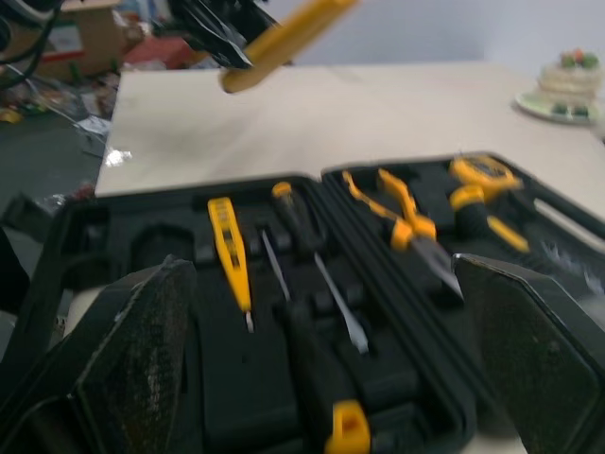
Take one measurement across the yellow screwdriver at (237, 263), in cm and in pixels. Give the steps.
Physical size ≈ 1.5 cm
Edges: (223, 267), (246, 262)
Size in the image = √((246 − 223)² + (267 − 262)²) = 24 px
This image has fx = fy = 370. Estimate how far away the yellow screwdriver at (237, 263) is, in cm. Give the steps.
Distance = focal length × physical size / size in the image = 370 × 1.5 / 24 = 23.1 cm
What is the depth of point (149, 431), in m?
0.068
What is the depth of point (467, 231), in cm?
26.3
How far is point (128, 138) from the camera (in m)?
0.423
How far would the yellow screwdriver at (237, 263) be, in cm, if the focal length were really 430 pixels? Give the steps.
Distance = focal length × physical size / size in the image = 430 × 1.5 / 24 = 26.9 cm
